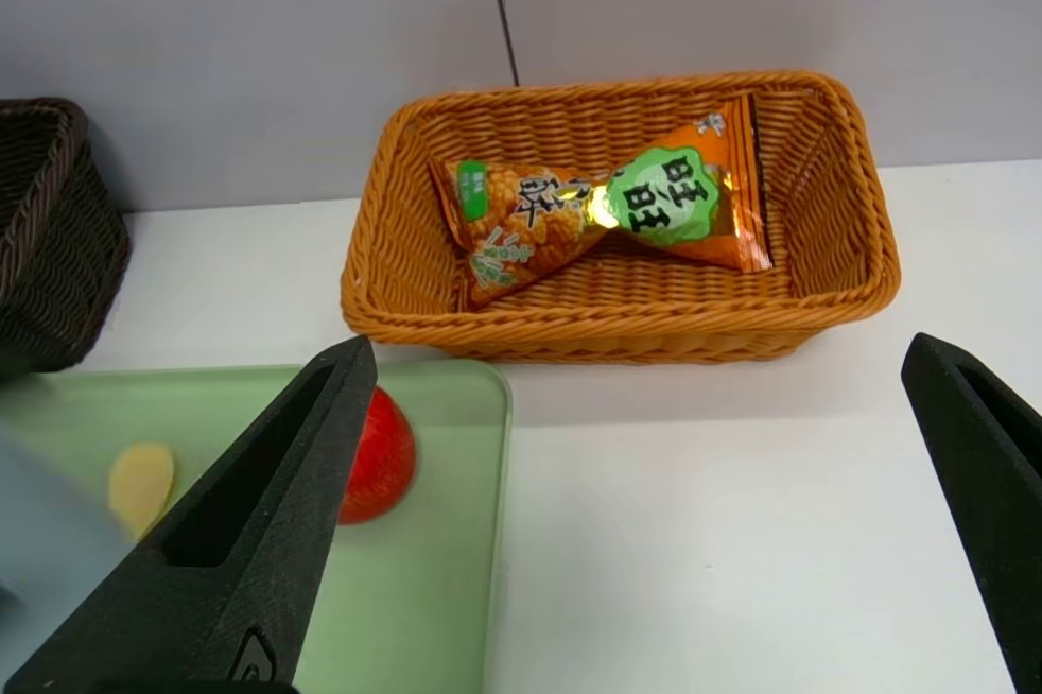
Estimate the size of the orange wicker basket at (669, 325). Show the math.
Physical span ≈ 29.3 cm
Edge pixels: (351, 243), (884, 207)
Span in the image = √((884 − 351)² + (243 − 207)²) = 534 px
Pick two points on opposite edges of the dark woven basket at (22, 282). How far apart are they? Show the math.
Physical span ≈ 18.9 cm
Edge pixels: (11, 101), (11, 375)
Span in the image = 375 − 101 = 274 px
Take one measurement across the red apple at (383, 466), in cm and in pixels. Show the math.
Physical span ≈ 6.1 cm
Edge pixels: (370, 519), (399, 409)
Span in the image = √((399 − 370)² + (519 − 409)²) = 114 px
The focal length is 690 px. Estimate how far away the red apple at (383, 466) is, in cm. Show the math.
Depth = focal length × physical span ÷ span in the image = 690 × 6.1 ÷ 114 = 36.9 cm
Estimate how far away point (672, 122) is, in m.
0.45
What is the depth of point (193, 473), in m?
0.42
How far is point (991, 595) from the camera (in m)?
0.09
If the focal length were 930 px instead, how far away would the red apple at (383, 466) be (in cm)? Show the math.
Depth = focal length × physical span ÷ span in the image = 930 × 6.1 ÷ 114 = 49.8 cm
